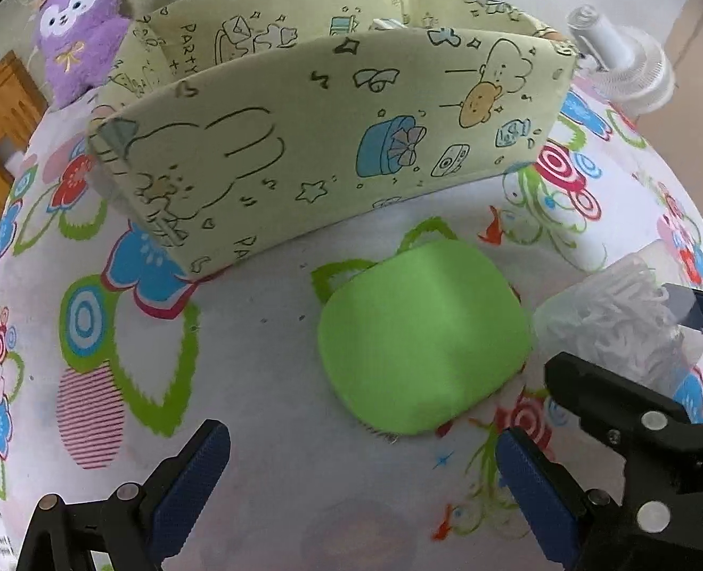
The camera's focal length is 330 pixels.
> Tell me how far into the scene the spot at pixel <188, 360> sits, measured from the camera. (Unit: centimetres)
Somewhere near 13.5 cm.
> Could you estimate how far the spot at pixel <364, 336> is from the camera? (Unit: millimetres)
Roughly 135 mm from the viewpoint.
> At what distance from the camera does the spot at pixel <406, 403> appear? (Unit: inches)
It's roughly 4.9 in from the lens.
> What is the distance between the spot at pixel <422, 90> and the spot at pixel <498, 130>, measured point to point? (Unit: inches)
Approximately 2.3 in.
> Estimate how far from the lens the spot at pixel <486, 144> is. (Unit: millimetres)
Maybe 140 mm.
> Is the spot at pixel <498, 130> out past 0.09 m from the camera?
yes
